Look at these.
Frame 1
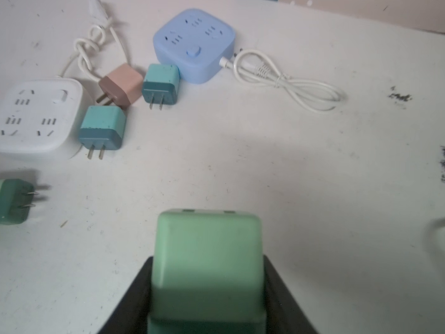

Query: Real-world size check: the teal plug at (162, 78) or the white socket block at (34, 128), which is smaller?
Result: teal plug
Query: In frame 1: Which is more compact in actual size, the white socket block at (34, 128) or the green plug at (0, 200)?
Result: green plug
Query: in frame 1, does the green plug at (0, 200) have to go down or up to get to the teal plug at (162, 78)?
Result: up
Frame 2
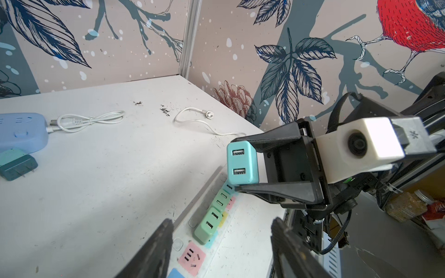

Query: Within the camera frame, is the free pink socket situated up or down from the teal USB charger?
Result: down
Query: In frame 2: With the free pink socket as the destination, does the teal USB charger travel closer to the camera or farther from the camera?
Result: farther
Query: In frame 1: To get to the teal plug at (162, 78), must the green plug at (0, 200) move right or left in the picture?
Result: right
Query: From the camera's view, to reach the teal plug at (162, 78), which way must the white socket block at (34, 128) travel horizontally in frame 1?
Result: right
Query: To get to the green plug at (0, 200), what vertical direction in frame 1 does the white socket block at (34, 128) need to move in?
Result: down
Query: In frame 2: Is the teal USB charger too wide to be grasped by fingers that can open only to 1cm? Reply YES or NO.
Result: YES
